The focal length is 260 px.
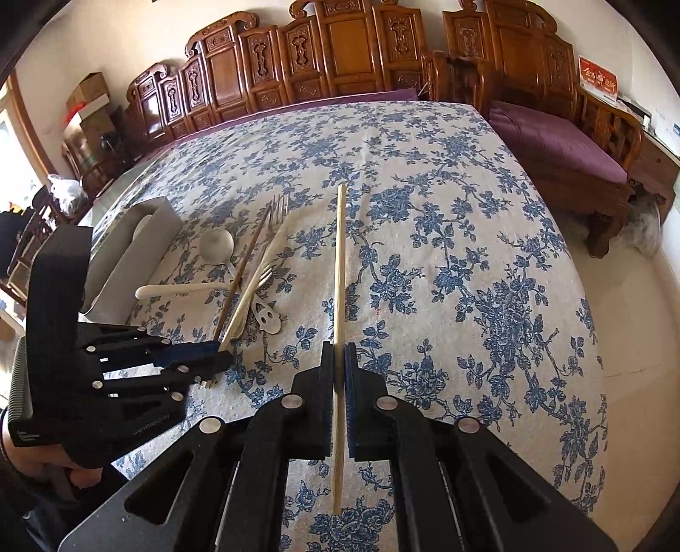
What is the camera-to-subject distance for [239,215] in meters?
0.320

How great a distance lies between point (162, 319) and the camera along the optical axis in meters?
0.239

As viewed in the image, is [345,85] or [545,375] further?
[345,85]

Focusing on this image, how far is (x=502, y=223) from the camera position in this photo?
9.20 inches

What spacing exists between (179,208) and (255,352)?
0.335m

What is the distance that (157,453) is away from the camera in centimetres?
15.1

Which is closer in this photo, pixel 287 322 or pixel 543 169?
pixel 287 322

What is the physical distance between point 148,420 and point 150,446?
122 millimetres

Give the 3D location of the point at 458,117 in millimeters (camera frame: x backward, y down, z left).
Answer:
(-426, -358, -253)

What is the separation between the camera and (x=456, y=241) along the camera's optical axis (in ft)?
0.756

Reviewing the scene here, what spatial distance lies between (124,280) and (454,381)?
360 mm

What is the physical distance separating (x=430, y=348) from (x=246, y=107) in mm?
1526

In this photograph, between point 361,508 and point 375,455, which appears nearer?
point 375,455

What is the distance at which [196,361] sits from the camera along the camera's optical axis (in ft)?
0.529

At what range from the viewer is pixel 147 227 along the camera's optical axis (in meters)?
0.271

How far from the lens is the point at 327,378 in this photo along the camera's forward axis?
0.312 feet

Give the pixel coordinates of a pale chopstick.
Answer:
(339, 263)

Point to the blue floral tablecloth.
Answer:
(446, 255)

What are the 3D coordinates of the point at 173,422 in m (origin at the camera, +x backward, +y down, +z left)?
(-0.106, 0.073, 0.089)
